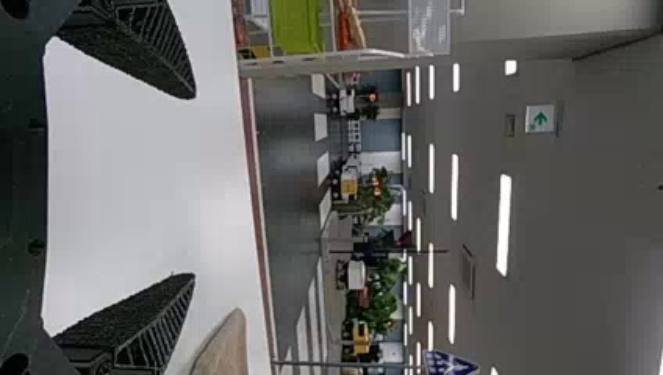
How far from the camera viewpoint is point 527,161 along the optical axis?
354.6 centimetres

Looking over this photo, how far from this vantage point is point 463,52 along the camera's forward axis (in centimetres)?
229.0

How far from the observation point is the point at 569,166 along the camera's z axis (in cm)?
280.9

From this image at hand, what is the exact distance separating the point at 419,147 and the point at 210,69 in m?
7.520

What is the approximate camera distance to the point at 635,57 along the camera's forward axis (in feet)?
6.819

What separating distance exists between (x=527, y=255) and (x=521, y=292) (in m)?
0.488

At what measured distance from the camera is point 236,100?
2.120ft

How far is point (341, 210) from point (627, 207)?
17.633 ft

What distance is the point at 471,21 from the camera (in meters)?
1.961

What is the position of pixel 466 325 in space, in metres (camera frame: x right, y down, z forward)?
(2.407, 2.497, 6.000)

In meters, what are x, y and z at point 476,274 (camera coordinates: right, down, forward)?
(2.314, 1.416, 5.402)

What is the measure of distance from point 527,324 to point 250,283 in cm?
394.4

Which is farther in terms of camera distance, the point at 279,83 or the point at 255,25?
the point at 279,83

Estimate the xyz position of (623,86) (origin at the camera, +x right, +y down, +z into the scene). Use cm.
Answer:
(190.0, -64.9, 218.5)

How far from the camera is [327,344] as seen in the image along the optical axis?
697.9 cm

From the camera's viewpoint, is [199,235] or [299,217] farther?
[299,217]

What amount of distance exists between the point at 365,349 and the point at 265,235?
4.888m

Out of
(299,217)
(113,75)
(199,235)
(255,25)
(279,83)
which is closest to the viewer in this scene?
(113,75)

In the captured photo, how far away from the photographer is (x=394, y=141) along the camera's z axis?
7.848 metres

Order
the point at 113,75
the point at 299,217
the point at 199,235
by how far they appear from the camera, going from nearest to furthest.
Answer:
1. the point at 113,75
2. the point at 199,235
3. the point at 299,217

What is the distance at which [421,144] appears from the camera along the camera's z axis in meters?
7.700

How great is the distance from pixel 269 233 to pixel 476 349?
4.117 metres

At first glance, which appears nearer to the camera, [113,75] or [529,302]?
[113,75]
